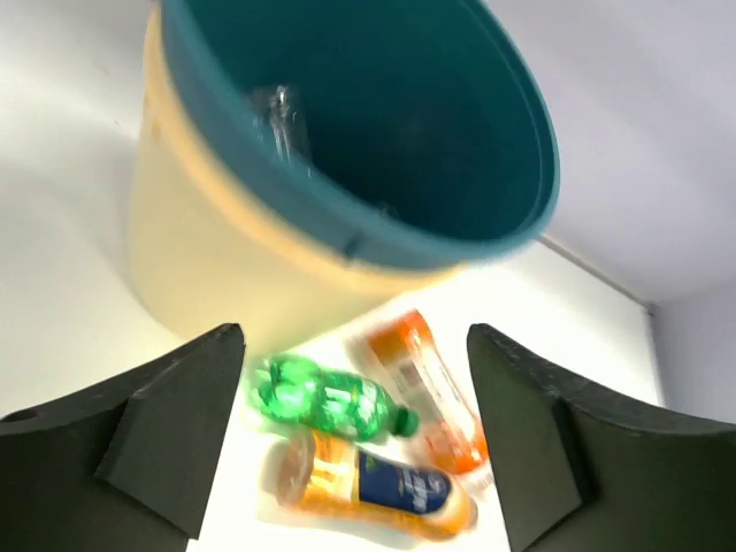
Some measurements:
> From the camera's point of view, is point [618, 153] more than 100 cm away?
No.
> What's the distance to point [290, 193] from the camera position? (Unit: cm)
18.6 cm.
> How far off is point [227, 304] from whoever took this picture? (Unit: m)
0.291 m.
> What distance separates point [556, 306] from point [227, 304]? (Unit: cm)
60.3 cm.
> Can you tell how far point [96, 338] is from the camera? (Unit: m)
0.355 m.
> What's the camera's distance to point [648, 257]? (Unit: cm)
82.8 cm.
